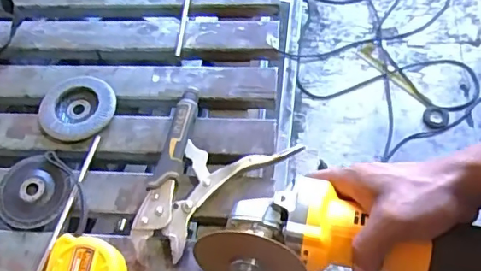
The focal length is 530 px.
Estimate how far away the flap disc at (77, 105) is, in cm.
66.5
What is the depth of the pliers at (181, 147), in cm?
60.1
